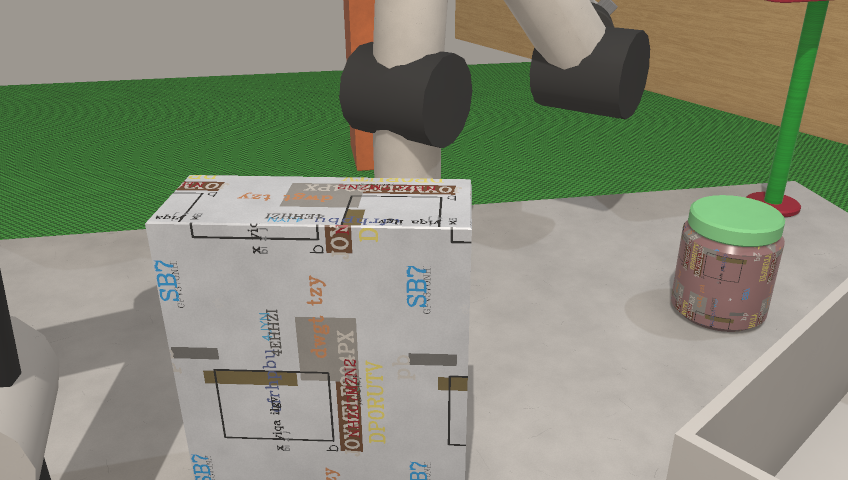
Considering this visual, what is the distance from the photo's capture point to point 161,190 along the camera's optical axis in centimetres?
295.7

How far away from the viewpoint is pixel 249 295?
14.37 inches

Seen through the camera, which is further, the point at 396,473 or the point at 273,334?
the point at 396,473

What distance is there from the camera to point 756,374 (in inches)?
14.22

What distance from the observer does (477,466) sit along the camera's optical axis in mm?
472

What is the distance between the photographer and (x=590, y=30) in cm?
66.4

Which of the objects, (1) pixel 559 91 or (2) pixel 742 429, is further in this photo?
(1) pixel 559 91

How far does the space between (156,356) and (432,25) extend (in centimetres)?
35.2

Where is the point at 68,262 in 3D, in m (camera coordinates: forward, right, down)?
(0.723, -0.351, 0.022)

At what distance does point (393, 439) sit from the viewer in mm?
402

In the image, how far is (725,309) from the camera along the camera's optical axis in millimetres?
594

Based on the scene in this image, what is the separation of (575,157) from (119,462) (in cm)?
298.1

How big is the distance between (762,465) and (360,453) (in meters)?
0.23

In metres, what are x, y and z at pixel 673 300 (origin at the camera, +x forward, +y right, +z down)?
(0.634, 0.216, 0.052)

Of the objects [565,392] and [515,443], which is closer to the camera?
[515,443]

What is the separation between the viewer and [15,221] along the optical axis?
2.70m

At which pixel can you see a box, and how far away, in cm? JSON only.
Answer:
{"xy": [318, 324], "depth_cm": 37.1}

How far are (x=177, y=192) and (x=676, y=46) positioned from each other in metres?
4.10
